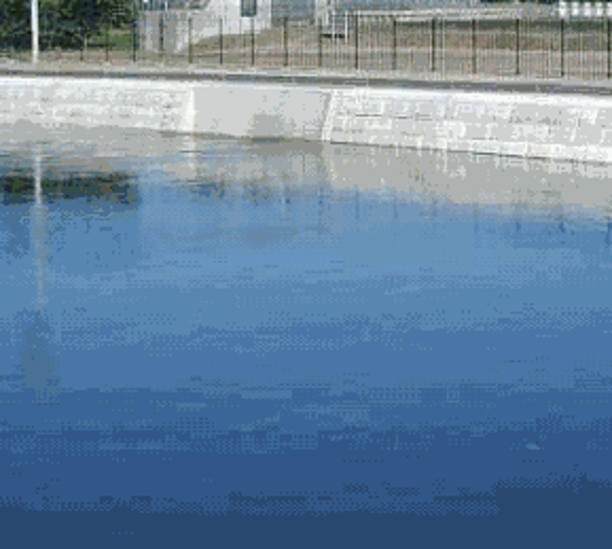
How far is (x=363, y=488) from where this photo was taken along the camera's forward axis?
54.5ft

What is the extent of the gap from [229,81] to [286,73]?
12.2 ft

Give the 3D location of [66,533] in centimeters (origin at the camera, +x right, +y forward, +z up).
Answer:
(-213, 1548, -230)

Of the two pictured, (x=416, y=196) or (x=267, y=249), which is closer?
(x=267, y=249)

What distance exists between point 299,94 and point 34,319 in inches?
1160

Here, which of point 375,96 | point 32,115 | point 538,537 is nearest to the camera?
point 538,537

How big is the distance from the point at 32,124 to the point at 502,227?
1260 inches

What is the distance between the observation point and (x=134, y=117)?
58.7m

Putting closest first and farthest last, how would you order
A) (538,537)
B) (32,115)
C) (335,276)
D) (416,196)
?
(538,537) < (335,276) < (416,196) < (32,115)

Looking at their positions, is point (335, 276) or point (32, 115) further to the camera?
point (32, 115)

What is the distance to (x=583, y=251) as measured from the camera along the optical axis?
30.3m

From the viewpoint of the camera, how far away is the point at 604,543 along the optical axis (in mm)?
15015

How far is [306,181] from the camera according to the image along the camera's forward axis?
138 ft

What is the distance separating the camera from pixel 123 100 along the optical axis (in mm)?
59491

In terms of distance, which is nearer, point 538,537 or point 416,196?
point 538,537

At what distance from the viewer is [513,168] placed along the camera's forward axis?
43.8m

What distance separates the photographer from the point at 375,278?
1100 inches

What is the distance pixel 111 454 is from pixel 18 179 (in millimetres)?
26834

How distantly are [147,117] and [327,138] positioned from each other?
886cm

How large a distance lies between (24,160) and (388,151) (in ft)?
34.2

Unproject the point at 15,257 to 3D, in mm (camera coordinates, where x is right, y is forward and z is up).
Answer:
(-5223, 31064, 314)

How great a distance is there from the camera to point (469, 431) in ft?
61.5

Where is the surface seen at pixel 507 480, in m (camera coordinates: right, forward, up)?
(1.99, 16.89, -2.03)
